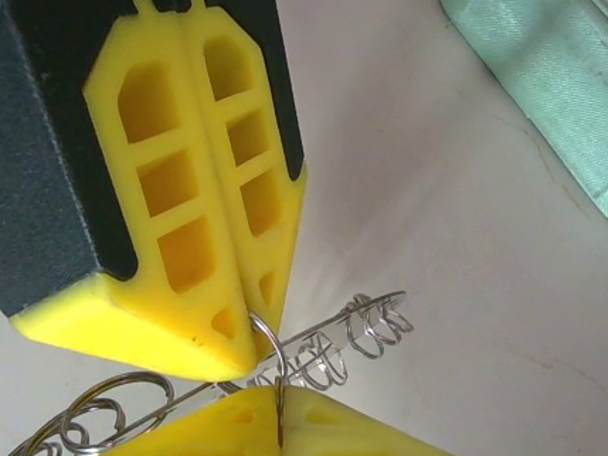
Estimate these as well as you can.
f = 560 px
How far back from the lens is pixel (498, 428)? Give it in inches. Its depth is about 11.5 in.
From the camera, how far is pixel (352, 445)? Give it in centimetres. Depth: 7.3 cm.
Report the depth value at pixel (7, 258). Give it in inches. The camera is 3.3 in from pixel (7, 258).
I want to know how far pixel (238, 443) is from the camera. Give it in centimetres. Roughly 7.2 cm.
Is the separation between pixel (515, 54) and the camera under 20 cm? no
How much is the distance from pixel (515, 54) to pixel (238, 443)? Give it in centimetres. I get 36.3 cm.
